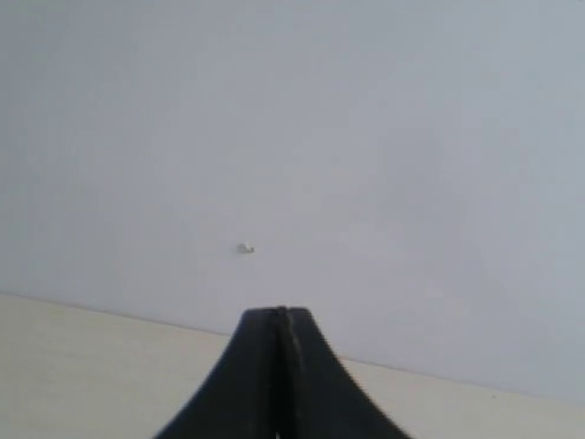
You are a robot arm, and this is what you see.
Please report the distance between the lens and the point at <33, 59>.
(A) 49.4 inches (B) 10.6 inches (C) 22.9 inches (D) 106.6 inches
C
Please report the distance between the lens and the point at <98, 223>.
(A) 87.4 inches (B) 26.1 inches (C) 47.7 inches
B
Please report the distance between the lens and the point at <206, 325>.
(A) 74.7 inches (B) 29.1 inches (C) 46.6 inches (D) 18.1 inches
B
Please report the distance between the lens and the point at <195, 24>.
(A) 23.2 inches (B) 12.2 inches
A
